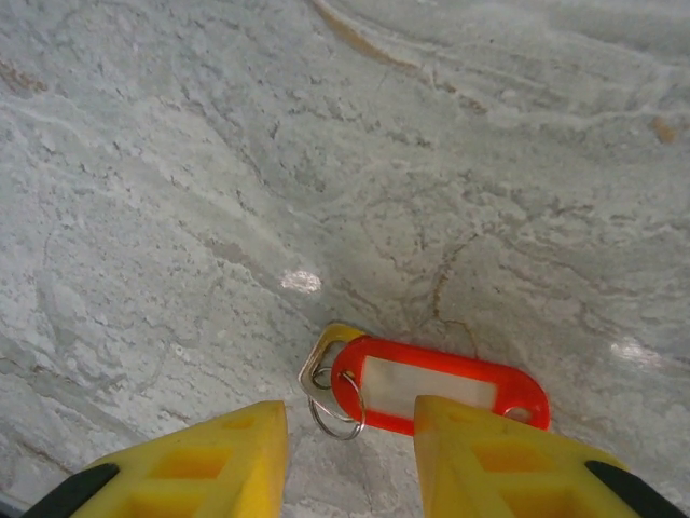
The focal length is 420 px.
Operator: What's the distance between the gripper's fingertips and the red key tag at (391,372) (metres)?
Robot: 0.014 m
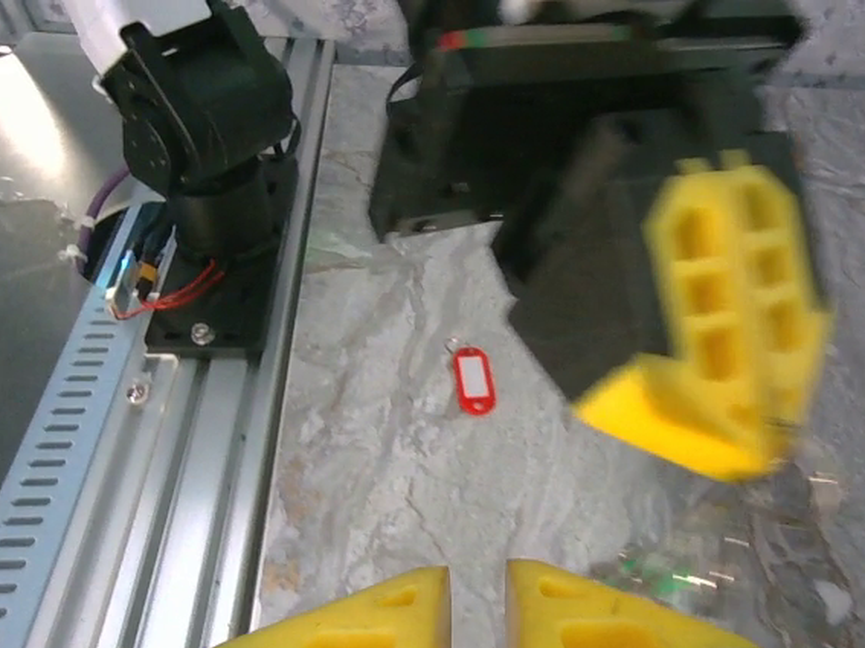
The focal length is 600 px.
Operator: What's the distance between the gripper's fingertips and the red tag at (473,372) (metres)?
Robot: 0.279 m
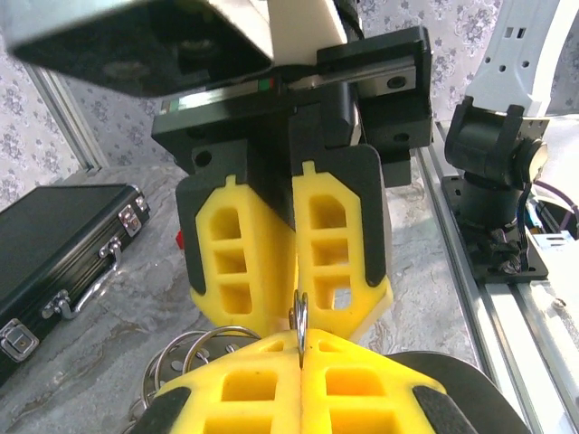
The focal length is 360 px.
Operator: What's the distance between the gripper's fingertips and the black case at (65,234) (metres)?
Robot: 0.444 m
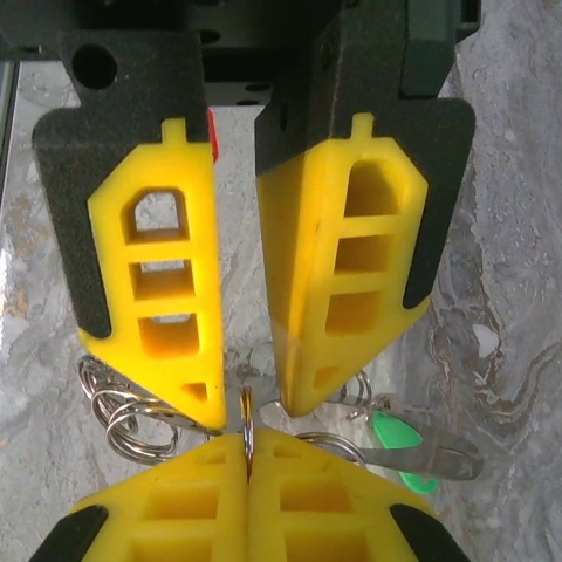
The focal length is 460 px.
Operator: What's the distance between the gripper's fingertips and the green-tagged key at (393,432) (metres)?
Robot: 0.168 m
